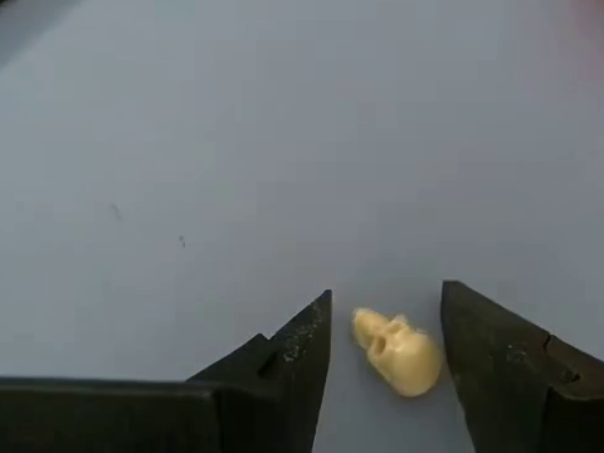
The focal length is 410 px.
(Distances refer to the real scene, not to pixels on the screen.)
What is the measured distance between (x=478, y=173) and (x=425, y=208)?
21 mm

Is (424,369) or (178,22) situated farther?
(178,22)

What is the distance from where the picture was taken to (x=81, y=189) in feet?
0.461

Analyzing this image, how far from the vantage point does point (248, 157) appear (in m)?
0.137

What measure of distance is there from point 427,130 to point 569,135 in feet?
0.151

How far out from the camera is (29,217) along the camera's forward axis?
0.139 m

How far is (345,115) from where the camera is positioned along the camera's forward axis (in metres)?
0.138

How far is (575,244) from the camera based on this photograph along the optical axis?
111 mm

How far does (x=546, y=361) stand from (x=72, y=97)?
0.170 m

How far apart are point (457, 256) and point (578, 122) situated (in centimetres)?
6.4

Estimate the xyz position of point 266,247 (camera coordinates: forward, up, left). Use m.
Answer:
(0.124, -0.006, 0.010)

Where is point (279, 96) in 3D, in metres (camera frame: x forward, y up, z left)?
(0.145, 0.046, 0.007)

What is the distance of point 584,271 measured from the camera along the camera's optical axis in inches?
4.25

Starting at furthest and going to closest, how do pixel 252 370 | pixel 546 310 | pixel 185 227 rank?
pixel 185 227 > pixel 546 310 > pixel 252 370

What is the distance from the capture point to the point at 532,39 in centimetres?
14.1

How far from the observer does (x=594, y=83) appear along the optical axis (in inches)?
5.15

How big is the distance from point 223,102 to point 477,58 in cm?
9.2

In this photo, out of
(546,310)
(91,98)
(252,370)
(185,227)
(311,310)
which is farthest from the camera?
(91,98)

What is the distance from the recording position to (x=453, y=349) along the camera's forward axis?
91mm

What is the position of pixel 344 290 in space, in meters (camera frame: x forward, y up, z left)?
(0.116, -0.018, -0.012)

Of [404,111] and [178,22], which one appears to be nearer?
[404,111]

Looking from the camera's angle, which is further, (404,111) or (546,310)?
(404,111)

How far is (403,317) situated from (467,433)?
0.033m
